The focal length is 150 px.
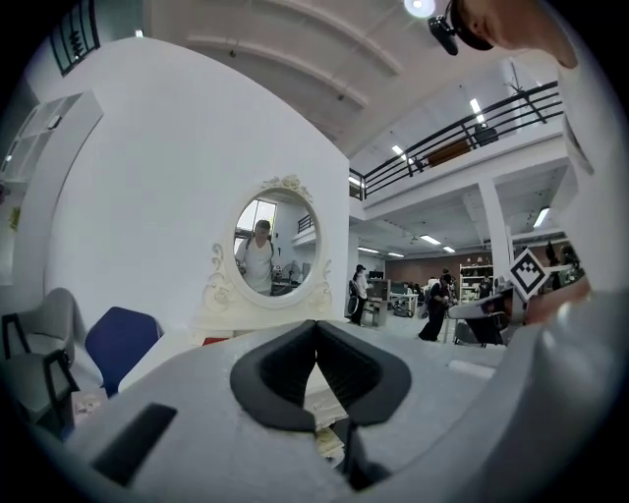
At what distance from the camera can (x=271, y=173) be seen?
749 millimetres

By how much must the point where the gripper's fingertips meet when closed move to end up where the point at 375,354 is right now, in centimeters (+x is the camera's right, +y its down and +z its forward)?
(2.2, -0.2, -5.0)

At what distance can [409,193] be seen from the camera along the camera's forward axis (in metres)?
2.36

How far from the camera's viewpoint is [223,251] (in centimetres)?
60.6

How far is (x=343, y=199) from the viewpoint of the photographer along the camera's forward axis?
3.328 feet

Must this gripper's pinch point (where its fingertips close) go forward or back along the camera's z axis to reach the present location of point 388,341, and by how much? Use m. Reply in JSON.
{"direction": "back", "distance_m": 0.038}

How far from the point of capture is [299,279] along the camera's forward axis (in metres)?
0.81

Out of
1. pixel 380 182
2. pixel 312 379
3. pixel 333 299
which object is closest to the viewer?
pixel 312 379

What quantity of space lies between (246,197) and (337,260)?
24.78 inches

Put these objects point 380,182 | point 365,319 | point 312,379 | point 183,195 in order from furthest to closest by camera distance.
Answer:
point 365,319 > point 380,182 > point 183,195 > point 312,379

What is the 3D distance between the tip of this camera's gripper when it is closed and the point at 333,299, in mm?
797

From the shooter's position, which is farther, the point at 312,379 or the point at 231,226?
the point at 231,226

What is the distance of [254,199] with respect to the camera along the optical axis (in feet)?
2.31

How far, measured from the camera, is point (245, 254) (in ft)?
2.23

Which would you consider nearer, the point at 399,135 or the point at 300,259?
the point at 300,259

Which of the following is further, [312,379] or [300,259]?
[300,259]

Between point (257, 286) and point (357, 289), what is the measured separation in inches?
135.60

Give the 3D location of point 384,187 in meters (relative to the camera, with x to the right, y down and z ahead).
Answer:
(1.511, -1.348, 2.903)

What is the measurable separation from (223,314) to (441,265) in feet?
24.89

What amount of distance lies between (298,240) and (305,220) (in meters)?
0.12

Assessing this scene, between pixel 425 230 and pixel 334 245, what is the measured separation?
4.62 metres

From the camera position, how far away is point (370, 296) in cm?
414.8

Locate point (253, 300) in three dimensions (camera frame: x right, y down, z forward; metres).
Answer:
(-0.290, 0.240, 0.645)

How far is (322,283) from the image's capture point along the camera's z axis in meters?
0.84

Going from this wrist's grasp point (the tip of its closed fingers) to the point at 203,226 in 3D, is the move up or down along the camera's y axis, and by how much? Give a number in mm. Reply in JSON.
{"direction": "up", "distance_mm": 156}

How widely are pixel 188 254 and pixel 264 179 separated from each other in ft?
1.74

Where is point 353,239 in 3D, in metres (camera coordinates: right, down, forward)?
(1.252, -0.327, 4.744)
